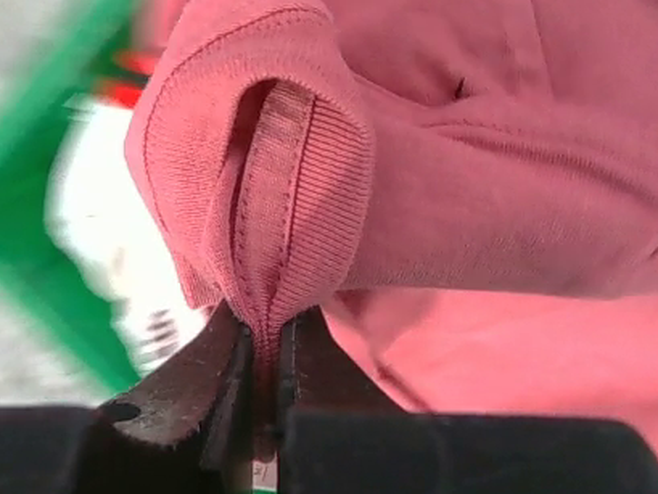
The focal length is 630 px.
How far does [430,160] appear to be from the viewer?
0.518ft

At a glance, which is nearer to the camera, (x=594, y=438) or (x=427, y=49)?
(x=594, y=438)

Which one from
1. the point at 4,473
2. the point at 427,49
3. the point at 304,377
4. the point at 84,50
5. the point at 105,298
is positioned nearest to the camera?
the point at 4,473

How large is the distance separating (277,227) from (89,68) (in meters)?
0.133

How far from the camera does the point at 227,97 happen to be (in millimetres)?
115

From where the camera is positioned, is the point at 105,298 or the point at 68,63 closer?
the point at 68,63

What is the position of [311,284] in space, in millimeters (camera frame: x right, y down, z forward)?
(-3, 7, 117)

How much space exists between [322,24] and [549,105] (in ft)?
0.280

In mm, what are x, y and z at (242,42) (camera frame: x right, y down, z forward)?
(-16, -39, 117)

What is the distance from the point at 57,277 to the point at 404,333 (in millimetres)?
147

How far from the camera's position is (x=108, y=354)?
26.0cm

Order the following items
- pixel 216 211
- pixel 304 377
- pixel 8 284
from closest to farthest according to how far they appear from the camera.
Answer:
pixel 304 377 < pixel 216 211 < pixel 8 284

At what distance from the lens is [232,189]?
116 millimetres

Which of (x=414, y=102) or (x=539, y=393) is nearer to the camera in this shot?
(x=414, y=102)

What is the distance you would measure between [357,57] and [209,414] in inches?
4.98

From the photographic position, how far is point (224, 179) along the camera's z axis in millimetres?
116

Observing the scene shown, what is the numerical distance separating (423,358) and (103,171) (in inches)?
5.44

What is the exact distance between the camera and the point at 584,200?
0.171 m

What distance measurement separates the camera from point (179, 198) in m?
0.120

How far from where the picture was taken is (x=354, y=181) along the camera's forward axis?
11.5cm

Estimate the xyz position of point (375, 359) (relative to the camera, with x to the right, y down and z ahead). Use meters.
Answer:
(0.015, 0.037, 0.213)

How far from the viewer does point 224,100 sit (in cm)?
11.5

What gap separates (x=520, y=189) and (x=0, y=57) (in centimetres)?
23.5
